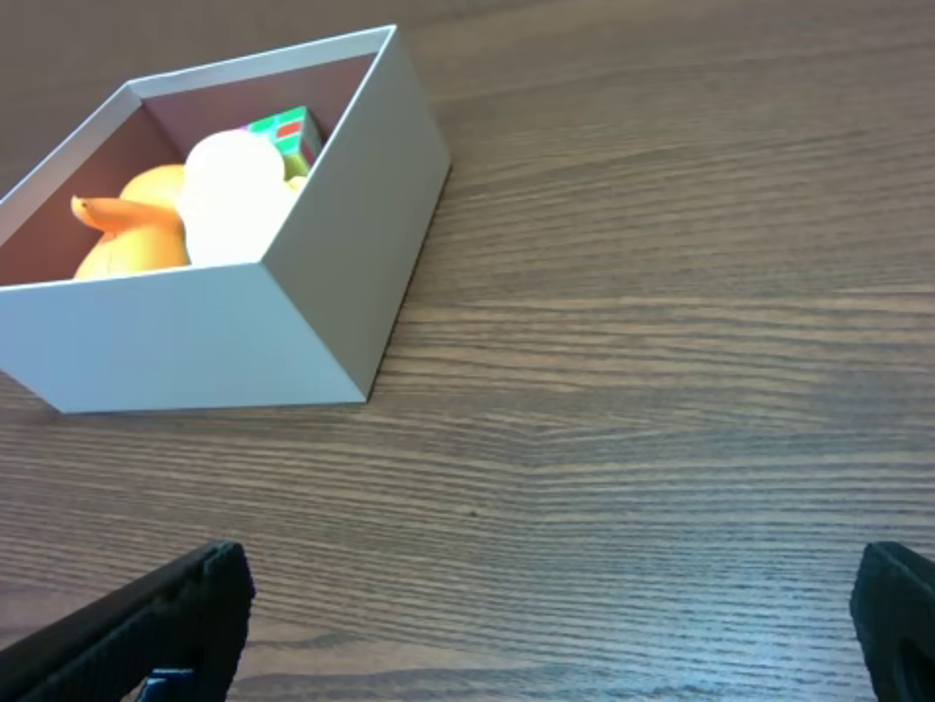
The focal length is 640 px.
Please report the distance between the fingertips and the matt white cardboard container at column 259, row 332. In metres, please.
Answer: Looks like 0.206 metres.
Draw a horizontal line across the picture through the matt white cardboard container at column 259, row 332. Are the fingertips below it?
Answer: Yes.
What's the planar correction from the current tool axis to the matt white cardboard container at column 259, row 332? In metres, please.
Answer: Move 0.117 metres left and 0.032 metres down.
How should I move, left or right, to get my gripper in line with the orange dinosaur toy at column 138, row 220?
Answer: The orange dinosaur toy at column 138, row 220? left.
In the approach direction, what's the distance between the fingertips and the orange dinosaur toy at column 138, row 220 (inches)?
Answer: About 10.1 inches.
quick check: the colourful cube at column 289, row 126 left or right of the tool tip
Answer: Looks like left.
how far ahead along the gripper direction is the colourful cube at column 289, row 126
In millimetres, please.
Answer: I'd say 325 millimetres.
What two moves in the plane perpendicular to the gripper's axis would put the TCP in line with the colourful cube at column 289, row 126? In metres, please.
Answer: Shift 0.154 metres left and 0.034 metres up.
